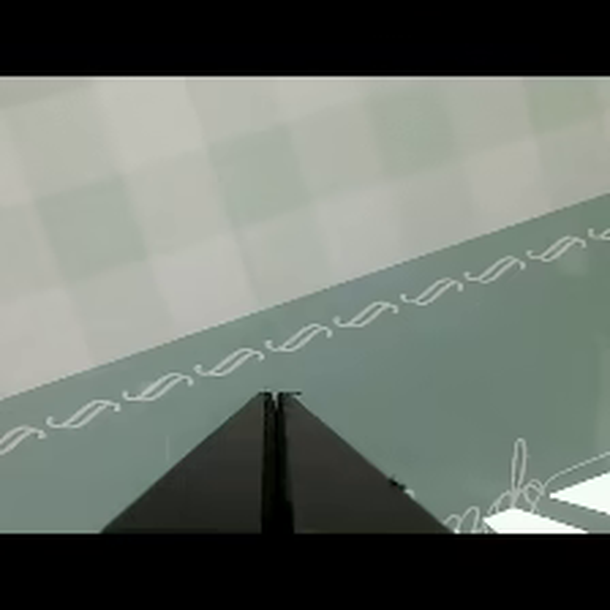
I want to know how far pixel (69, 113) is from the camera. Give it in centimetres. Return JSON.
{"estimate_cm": 28.4}
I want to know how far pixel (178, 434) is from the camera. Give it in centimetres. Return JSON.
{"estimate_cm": 30.7}
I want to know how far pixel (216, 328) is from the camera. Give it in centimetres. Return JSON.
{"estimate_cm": 30.6}
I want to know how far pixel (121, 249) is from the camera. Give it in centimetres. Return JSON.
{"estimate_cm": 29.4}
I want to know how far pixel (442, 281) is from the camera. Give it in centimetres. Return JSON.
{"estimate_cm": 32.5}
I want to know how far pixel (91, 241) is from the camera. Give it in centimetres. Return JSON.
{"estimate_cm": 29.1}
